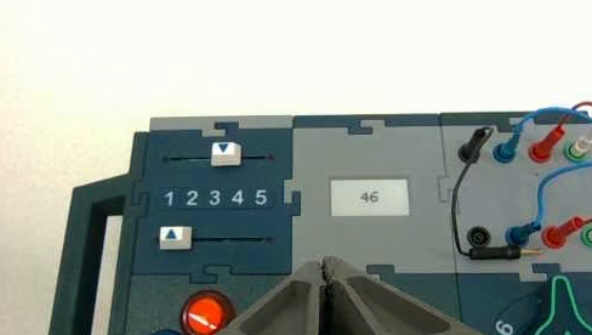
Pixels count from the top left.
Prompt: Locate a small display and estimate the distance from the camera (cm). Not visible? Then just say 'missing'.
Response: (370, 198), 33.0cm

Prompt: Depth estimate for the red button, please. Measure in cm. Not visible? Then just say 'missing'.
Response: ~29.6cm

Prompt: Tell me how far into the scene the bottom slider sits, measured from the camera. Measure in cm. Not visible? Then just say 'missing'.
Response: ~31.0cm

